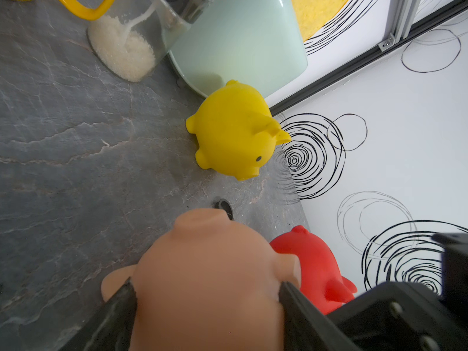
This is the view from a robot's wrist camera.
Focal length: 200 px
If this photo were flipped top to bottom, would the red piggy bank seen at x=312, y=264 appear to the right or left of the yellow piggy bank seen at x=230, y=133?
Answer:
Right
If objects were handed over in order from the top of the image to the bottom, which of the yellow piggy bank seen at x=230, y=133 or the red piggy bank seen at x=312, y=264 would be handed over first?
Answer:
The yellow piggy bank
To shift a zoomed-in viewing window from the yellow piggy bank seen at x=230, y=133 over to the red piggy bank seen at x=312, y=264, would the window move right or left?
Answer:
Right
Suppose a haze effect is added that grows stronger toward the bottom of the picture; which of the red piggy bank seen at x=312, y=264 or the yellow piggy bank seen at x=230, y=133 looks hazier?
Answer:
The red piggy bank
